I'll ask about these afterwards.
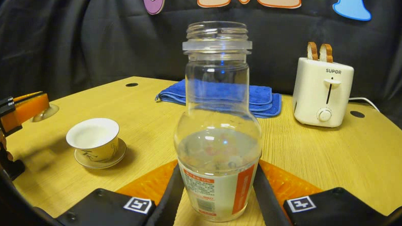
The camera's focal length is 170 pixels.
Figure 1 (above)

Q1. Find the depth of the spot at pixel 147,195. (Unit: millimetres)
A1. 90 millimetres

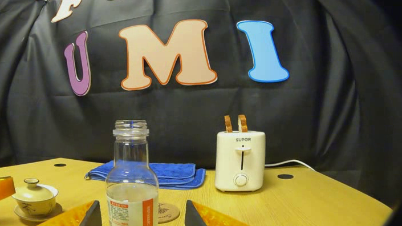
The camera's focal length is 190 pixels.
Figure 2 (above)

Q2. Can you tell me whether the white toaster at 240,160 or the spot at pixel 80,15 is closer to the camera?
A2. the white toaster at 240,160

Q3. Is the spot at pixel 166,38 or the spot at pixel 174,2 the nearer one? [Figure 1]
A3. the spot at pixel 174,2

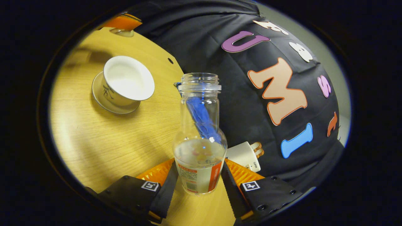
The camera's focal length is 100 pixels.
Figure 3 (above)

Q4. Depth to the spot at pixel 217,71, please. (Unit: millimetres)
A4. 463 millimetres

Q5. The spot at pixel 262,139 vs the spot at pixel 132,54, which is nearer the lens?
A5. the spot at pixel 132,54

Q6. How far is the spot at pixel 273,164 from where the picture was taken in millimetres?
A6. 408 millimetres

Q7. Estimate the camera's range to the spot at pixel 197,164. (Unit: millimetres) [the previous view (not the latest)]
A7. 598 millimetres

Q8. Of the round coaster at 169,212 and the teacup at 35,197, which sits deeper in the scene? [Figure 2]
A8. the round coaster

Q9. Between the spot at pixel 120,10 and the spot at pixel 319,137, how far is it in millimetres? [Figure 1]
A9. 837 millimetres

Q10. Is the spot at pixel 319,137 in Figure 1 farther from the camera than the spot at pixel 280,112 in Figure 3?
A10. no

